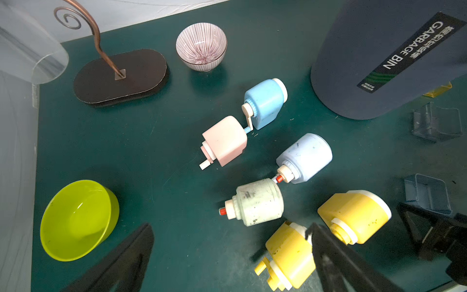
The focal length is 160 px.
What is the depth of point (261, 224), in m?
0.298
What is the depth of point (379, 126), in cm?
34.8
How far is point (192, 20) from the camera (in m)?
0.458
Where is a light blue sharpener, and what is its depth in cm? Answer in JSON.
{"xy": [266, 97], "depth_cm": 28.6}
